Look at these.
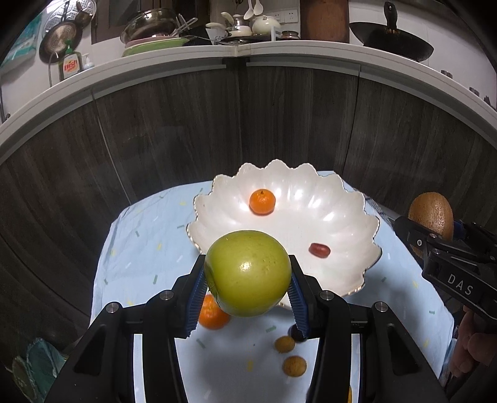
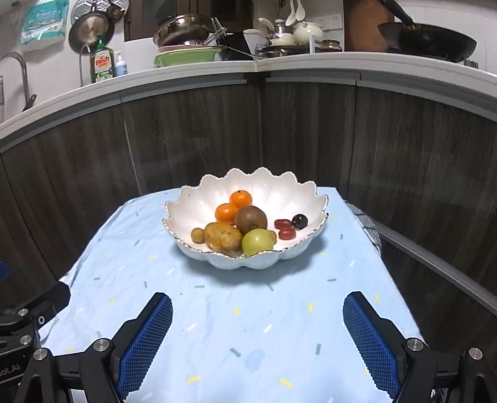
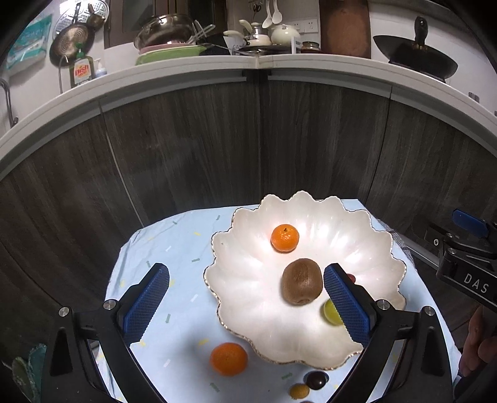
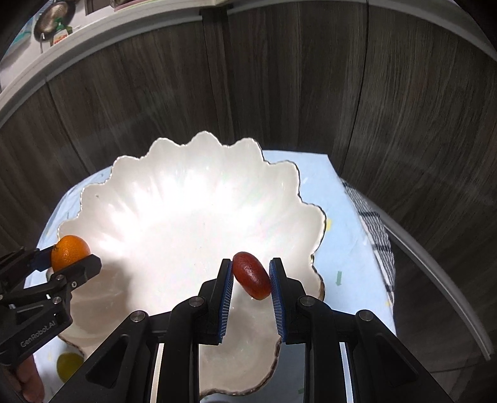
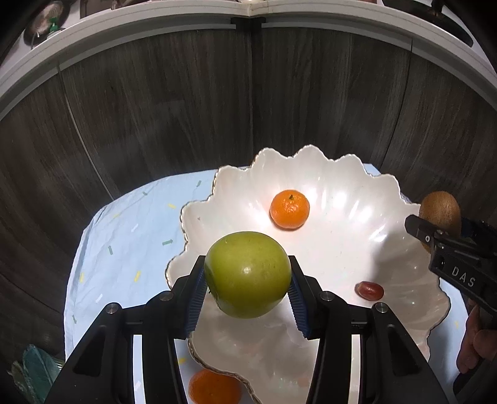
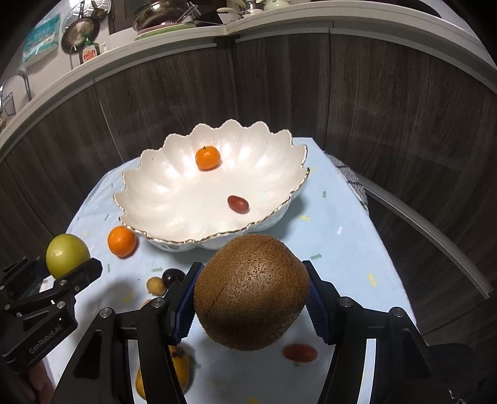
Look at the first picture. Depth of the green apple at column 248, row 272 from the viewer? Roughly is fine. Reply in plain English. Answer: It's about 79mm away.
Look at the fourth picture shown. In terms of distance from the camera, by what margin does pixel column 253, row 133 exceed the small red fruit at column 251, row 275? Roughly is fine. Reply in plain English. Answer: Roughly 405mm.
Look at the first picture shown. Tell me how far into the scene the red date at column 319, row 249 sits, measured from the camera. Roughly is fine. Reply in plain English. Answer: Roughly 265mm.
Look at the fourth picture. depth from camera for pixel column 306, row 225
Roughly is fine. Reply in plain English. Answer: It's about 150mm away.
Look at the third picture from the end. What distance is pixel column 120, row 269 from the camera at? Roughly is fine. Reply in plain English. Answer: Roughly 183mm from the viewpoint.
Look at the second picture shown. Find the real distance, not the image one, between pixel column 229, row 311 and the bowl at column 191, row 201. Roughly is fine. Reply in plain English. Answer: 255mm or so.
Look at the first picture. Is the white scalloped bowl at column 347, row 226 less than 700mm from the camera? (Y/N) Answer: Y.
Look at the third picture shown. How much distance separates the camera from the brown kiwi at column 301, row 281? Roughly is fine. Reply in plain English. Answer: That's 223mm.
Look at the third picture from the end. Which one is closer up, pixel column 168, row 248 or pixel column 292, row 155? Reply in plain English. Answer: That's pixel column 168, row 248.
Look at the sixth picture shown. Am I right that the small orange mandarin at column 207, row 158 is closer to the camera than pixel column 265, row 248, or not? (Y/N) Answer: N.
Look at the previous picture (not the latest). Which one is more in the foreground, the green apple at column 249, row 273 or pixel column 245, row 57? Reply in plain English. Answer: The green apple at column 249, row 273 sits closer.
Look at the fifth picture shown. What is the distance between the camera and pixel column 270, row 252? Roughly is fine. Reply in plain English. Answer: Roughly 84mm.
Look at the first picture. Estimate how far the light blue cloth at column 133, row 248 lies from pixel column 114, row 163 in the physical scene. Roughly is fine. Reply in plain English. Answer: About 232mm apart.
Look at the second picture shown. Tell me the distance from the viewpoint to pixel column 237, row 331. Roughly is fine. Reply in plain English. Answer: It's 257mm away.
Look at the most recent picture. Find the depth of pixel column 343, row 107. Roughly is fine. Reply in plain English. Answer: Roughly 319mm from the viewpoint.
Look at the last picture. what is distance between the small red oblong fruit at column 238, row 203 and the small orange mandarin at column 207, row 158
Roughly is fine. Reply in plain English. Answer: I'd say 127mm.
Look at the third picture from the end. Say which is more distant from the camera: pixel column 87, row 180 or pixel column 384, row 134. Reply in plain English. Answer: Pixel column 87, row 180 sits farther back.
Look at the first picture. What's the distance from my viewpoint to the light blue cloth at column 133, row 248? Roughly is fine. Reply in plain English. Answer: It's roughly 295mm from the lens.
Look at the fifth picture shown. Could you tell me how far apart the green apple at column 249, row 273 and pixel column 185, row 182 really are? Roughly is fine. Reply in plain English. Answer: About 258mm apart.
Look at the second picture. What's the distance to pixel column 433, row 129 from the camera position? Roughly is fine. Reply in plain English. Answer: Pixel column 433, row 129 sits about 335mm away.
